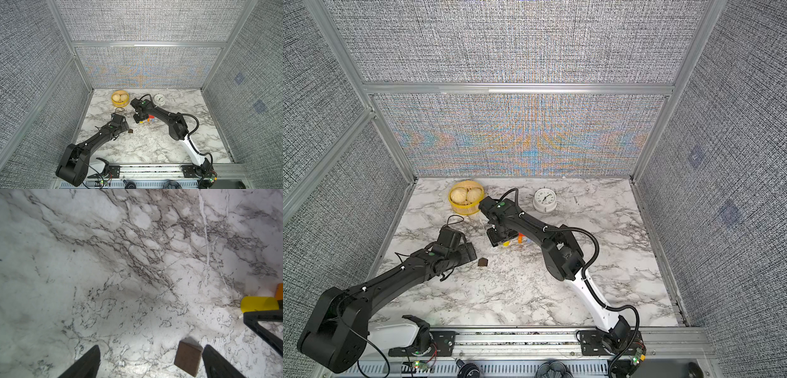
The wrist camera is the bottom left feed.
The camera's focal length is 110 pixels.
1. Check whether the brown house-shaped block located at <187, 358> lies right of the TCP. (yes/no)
yes
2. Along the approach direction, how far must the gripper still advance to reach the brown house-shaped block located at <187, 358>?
25 mm along the approach axis.
